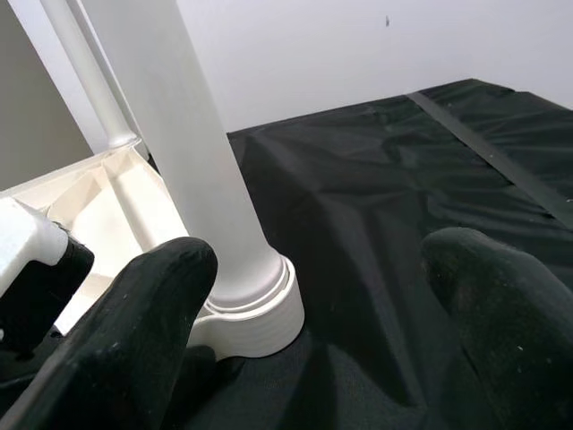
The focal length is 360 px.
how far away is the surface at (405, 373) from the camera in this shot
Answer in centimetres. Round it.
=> 19 centimetres
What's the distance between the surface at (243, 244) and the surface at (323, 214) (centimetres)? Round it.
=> 17 centimetres
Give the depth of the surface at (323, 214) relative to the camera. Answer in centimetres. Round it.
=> 36 centimetres
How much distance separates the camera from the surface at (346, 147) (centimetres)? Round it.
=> 49 centimetres
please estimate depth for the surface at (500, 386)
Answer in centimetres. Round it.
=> 7 centimetres
